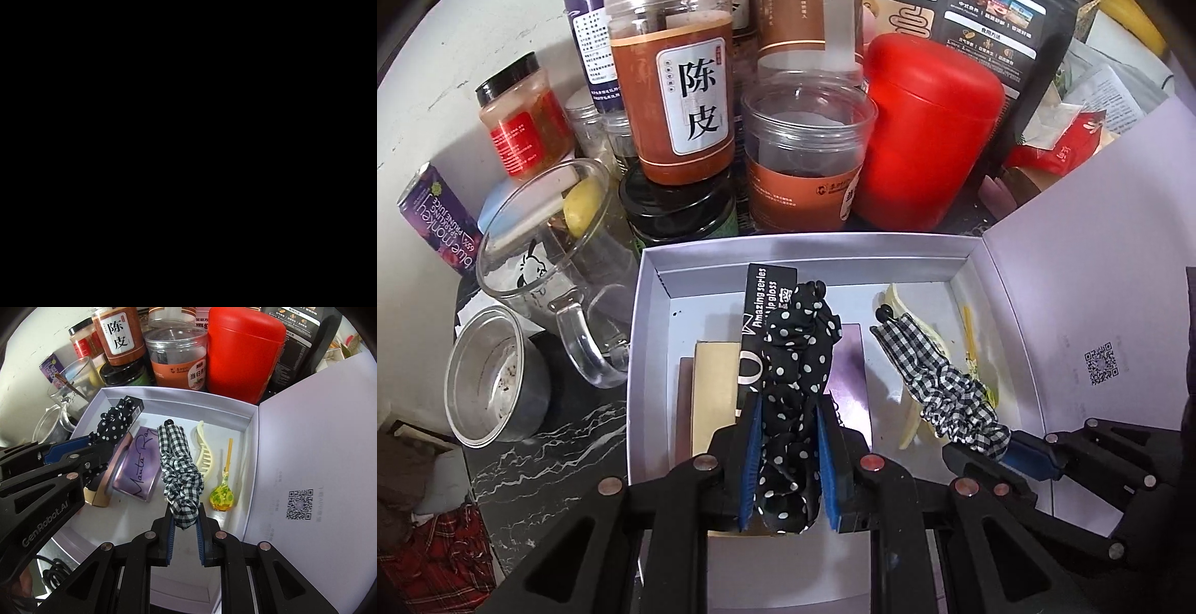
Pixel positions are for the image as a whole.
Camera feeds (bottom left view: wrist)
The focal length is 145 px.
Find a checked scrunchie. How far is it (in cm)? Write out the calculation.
Position in the image: (181, 472)
Endpoints: (162, 476), (198, 471)
Apparent size = sqrt((198 - 162)^2 + (476 - 471)^2) = 36 px
Real size: about 3.0 cm
Distance = focal length * real size / apparent size = 145 * 3.0 / 36 = 12.1 cm
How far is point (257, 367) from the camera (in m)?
0.132
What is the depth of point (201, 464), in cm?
16.2
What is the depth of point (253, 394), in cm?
17.7
